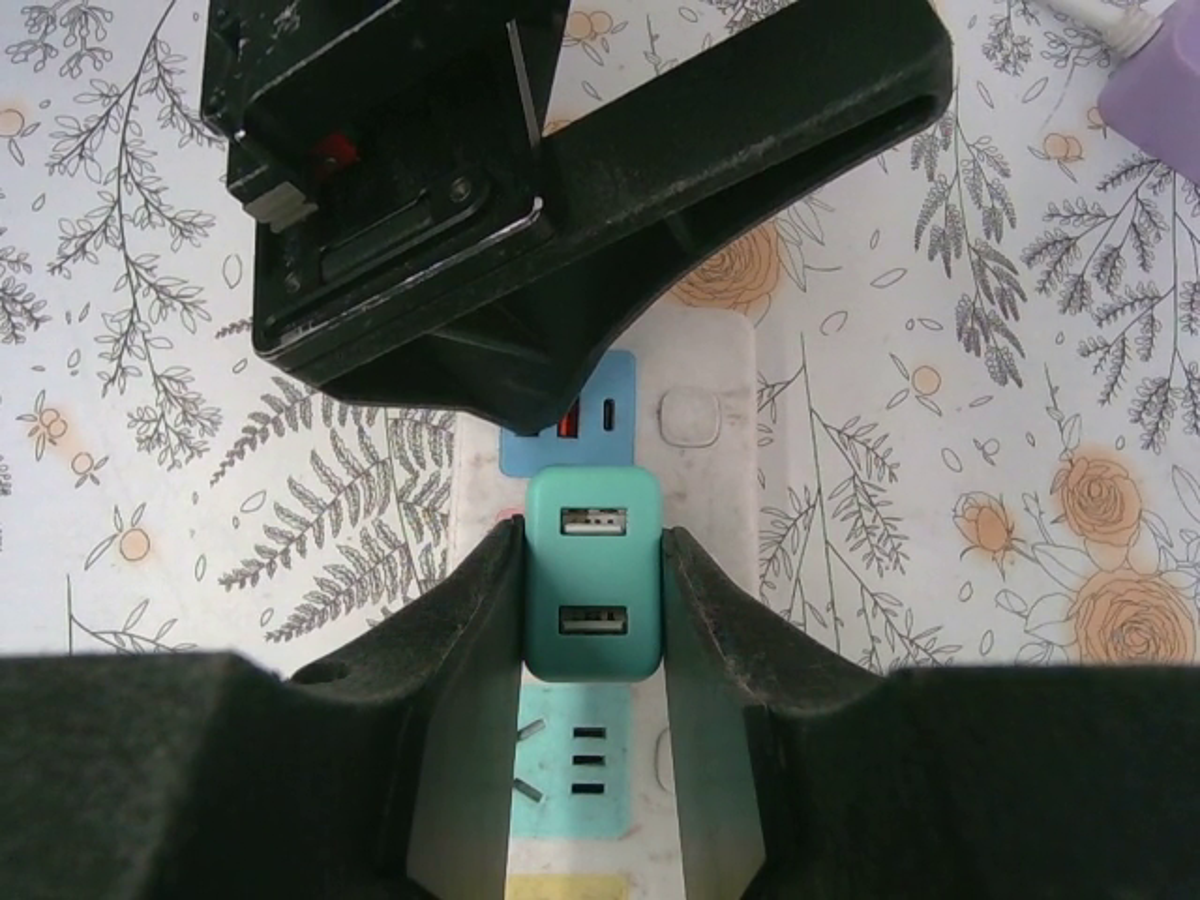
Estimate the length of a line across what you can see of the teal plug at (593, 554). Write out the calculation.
Real span ≈ 3.9 cm
Opposite edges: (593, 467), (593, 681)
Span in the image = 681 - 467 = 214 px
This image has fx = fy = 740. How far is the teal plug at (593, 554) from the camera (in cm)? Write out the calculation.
Distance from the camera = focal length × real span / span in the image = 740 × 3.9 / 214 = 13.5 cm
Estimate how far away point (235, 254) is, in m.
0.220
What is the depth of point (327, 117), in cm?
10.3
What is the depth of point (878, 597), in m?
0.216
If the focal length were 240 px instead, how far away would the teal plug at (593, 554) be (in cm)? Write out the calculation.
Distance from the camera = focal length × real span / span in the image = 240 × 3.9 / 214 = 4.4 cm
